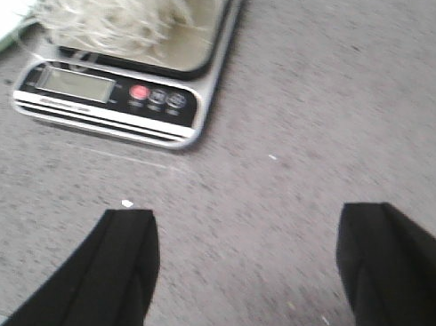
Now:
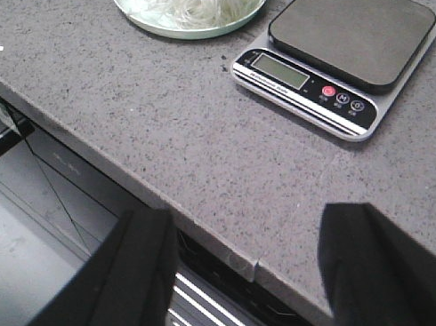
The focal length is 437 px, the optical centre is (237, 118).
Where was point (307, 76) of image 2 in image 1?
[111, 81]
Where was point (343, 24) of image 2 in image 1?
hidden
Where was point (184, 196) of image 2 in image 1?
out of view
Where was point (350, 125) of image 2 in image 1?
[174, 129]
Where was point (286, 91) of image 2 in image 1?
[89, 110]
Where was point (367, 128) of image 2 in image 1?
[194, 126]
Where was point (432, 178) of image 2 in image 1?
[278, 155]
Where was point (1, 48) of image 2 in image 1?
out of view
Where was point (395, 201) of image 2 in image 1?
[244, 198]
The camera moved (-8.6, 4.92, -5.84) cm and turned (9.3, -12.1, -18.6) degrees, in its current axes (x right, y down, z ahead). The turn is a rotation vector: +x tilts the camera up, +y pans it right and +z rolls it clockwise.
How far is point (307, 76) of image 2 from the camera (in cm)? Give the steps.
Match in image 1: (111, 81)
Lens distortion: small
Corrected for the turn = (111, 81) rotated by (-9.3, 12.1, 18.6) degrees = (212, 129)
Disparity in x = 212 - 307 = -95 px
Pixels from centre = 212 - 237 = -25 px
Depth = (focal length * move right - pixels from centre * move ahead) / disparity = (437 * (-8.6) - (-25) * (-5.84)) / (-95) = (-3758.2 - 146) / (-95) = -3904.2 / (-95) = 41.1 cm
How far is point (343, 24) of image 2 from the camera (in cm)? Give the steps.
Match in image 1: hidden, so can't triangulate
Estimated depth: about 44.4 cm
